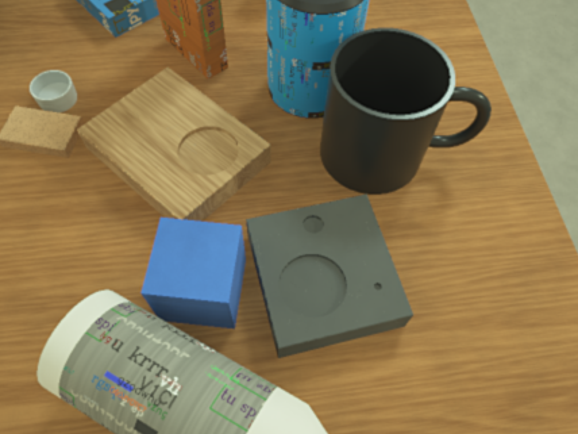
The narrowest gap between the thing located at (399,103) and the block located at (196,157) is 1.6 inches.
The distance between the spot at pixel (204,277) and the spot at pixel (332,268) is 3.5 inches.
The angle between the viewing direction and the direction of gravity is 30 deg.
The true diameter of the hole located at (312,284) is 1.8 inches.
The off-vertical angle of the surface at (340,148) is 0 deg.
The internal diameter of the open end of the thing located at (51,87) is 1.2 inches.
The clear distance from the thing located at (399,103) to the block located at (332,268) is 0.6 inches.
